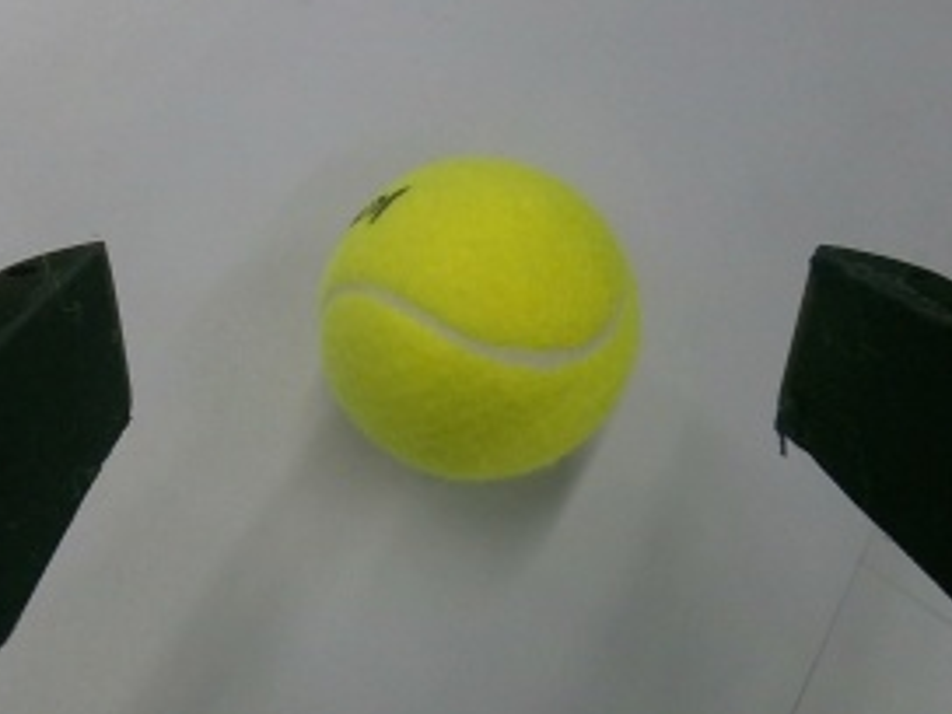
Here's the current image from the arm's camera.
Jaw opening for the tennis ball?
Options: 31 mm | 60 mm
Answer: 60 mm
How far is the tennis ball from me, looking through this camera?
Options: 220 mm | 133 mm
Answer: 133 mm
